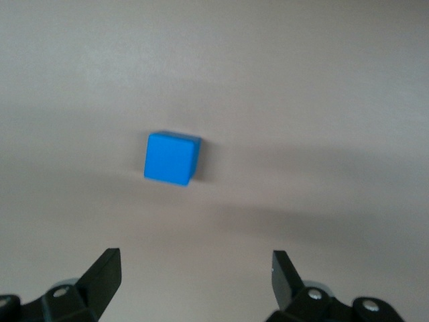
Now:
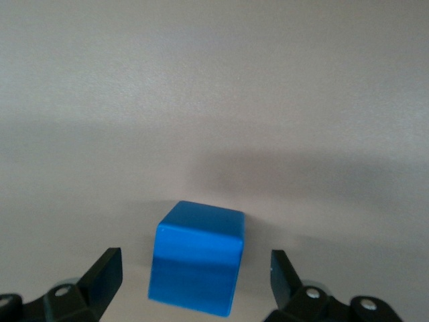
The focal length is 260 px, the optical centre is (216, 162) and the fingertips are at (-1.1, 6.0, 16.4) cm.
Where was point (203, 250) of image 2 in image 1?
[173, 149]
